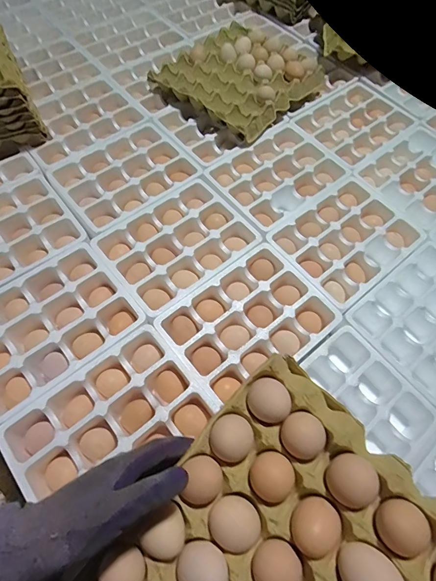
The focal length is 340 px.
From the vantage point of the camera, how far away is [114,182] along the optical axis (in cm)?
64.6

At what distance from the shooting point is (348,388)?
1.634ft

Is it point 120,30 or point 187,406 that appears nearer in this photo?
point 187,406

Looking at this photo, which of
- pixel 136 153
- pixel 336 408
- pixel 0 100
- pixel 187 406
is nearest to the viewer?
pixel 336 408

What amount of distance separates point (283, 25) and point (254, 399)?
102.4 cm

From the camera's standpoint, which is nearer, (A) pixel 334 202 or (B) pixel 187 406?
(B) pixel 187 406

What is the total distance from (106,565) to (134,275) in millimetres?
398

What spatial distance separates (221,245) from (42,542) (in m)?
0.463

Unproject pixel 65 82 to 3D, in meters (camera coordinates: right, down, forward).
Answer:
(-0.340, -0.464, 0.759)

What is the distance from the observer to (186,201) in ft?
2.185

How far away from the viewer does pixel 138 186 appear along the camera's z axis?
63.8cm

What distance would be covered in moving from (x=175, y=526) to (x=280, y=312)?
0.331 meters

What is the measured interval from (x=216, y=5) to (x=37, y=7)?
18.46 inches

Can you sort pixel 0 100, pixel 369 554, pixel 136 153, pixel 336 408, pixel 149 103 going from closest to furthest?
pixel 369 554
pixel 336 408
pixel 0 100
pixel 136 153
pixel 149 103

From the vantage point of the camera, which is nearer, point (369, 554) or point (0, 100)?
point (369, 554)

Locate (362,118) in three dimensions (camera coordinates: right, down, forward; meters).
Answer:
(0.323, -0.386, 0.764)

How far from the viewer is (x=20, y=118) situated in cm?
60.0

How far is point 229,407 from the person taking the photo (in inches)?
13.07

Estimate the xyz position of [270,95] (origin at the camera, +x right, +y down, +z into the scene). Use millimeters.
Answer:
(108, -402, 705)

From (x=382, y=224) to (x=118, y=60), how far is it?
0.704 meters

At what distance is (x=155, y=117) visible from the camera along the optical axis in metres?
0.713

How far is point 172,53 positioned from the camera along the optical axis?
2.735 ft

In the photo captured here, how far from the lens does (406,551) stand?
27.3cm
